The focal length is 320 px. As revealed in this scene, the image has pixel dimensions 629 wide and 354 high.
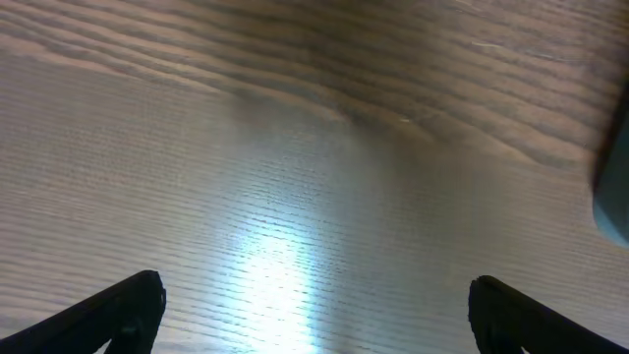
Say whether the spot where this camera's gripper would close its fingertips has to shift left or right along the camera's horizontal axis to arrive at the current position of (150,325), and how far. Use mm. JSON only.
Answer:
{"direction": "left", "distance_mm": 46}

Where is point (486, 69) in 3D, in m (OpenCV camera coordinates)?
(0.117, -0.074, 0.217)

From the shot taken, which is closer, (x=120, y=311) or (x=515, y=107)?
(x=120, y=311)

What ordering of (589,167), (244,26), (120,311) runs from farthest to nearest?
(589,167), (244,26), (120,311)

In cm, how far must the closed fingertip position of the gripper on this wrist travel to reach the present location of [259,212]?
13.8

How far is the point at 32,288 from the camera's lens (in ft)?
0.752

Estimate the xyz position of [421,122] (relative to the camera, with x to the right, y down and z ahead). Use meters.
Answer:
(0.073, -0.038, 0.221)

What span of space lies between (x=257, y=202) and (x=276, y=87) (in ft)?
0.263

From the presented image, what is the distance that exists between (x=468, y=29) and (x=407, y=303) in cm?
20.0

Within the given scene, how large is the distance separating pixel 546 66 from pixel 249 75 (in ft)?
0.671

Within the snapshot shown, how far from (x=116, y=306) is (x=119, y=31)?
197 mm

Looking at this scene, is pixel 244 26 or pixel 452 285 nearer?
pixel 244 26

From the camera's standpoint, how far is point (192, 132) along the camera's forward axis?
0.216 meters

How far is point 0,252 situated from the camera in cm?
22.4

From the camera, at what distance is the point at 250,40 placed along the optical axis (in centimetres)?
20.8

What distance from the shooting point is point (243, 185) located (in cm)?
22.3

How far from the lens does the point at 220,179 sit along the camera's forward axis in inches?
8.75

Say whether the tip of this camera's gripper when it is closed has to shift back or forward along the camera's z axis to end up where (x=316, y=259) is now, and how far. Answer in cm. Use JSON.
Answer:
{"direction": "forward", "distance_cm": 13.9}

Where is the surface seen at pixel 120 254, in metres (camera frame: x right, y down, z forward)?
(-0.141, 0.055, 0.228)

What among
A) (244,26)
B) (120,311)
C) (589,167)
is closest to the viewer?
(120,311)

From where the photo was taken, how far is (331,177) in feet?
0.738

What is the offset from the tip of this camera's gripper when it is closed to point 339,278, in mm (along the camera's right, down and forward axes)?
(18, 41, 142)

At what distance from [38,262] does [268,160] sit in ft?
0.594

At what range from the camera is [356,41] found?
0.693 ft

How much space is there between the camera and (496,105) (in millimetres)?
222

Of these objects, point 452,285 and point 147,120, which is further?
point 452,285

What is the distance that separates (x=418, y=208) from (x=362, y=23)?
134 millimetres
